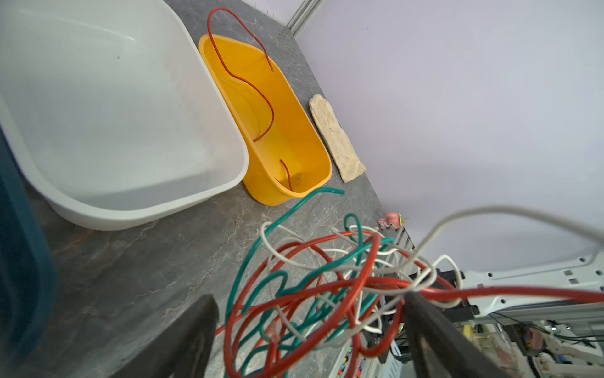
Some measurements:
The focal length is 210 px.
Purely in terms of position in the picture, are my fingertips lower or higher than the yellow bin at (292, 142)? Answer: Lower
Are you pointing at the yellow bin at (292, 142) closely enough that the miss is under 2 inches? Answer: Yes
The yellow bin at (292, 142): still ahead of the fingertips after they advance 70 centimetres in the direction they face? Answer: No
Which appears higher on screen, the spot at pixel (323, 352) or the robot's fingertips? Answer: The robot's fingertips
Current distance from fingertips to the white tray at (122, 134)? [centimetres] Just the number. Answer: 24.9
